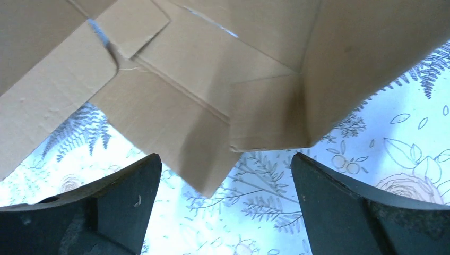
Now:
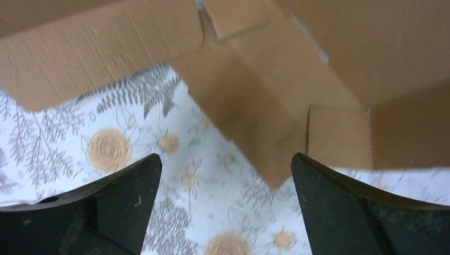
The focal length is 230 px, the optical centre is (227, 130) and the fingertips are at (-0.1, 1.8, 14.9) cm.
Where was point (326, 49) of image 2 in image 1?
[231, 26]
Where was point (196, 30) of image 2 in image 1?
[107, 62]
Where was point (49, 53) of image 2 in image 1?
out of view
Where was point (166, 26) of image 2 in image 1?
[77, 70]
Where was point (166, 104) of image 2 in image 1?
[104, 138]
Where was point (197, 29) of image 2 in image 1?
[108, 60]
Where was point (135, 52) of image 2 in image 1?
[58, 103]
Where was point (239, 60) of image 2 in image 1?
[151, 71]
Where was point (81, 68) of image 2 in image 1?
[19, 132]
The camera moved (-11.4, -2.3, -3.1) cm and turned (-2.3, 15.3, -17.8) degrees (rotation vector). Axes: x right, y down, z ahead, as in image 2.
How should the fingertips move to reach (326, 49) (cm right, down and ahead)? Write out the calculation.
Match in image 1: (231, 26)
Lens distortion: small
With the camera's turn undone = (231, 26) rotated by (2.3, -15.3, 17.8) degrees = (204, 10)
Parallax in x = 204 - 326 = -122 px
Pixels from centre = 204 - 227 = -23 px
Depth = (focal length · move right - pixels from centre · move ahead) / parallax = (230 · (-11.4) - (-23) · (-3.1)) / (-122) = (-2622 - 71.3) / (-122) = -2693.3 / (-122) = 22.1 cm
Right of the camera = (x - centre x) · depth / focal length = (326 - 227) · 22.1 / 230 = 9.5 cm
Down from the camera = (y - centre y) · depth / focal length = (49 - 130) · 22.1 / 230 = -7.8 cm
Offset = (right, down, depth) - fingertips = (9.5, -7.8, 22.1) - (-0.1, 1.8, 14.9) = (9.6, -9.6, 7.2) cm
Would closing now pinch that exact spot? no
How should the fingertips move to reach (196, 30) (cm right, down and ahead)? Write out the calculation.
Match in image 1: (107, 62)
Lens distortion: small
With the camera's turn undone = (107, 62) rotated by (2.3, -15.3, 17.8) degrees = (48, -14)
Parallax in x = 48 - 196 = -148 px
Pixels from centre = 48 - 227 = -179 px
Depth = (focal length · move right - pixels from centre · move ahead) / parallax = (230 · (-11.4) - (-179) · (-3.1)) / (-148) = (-2622 - 554.9) / (-148) = -3176.9 / (-148) = 21.5 cm
Right of the camera = (x - centre x) · depth / focal length = (196 - 227) · 21.5 / 230 = -2.9 cm
Down from the camera = (y - centre y) · depth / focal length = (30 - 130) · 21.5 / 230 = -9.3 cm
Offset = (right, down, depth) - fingertips = (-2.9, -9.3, 21.5) - (-0.1, 1.8, 14.9) = (-2.8, -11.1, 6.6) cm
Would closing now pinch that exact spot? no
